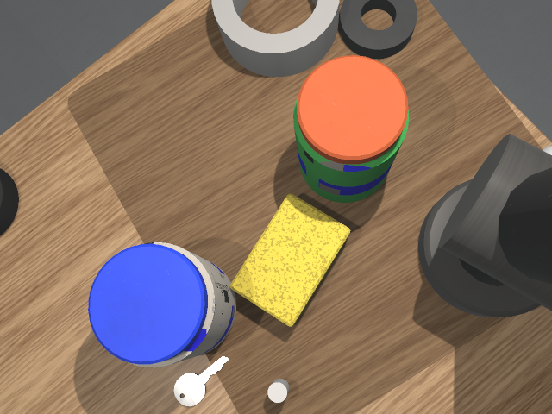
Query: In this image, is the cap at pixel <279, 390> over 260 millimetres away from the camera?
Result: yes
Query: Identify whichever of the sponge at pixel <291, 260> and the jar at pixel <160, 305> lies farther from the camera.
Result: the sponge
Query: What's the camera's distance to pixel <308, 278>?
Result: about 450 millimetres
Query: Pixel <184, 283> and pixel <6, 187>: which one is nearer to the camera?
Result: pixel <184, 283>
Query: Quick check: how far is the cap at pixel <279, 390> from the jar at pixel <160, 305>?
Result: about 136 millimetres
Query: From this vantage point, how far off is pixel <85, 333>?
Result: about 491 millimetres
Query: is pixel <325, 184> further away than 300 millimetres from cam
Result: yes
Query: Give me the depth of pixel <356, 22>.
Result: about 507 millimetres
